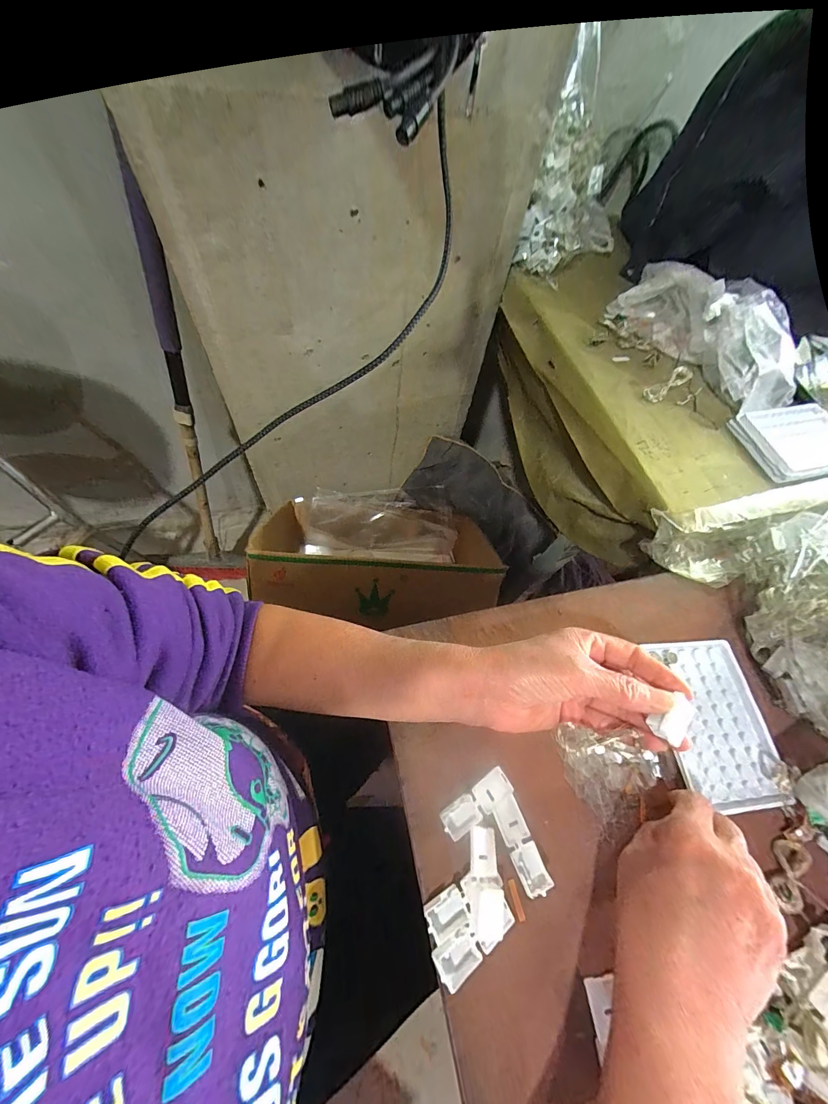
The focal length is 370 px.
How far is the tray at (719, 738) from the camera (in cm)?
32.3
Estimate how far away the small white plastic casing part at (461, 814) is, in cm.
26.5
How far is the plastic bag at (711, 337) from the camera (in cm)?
47.5
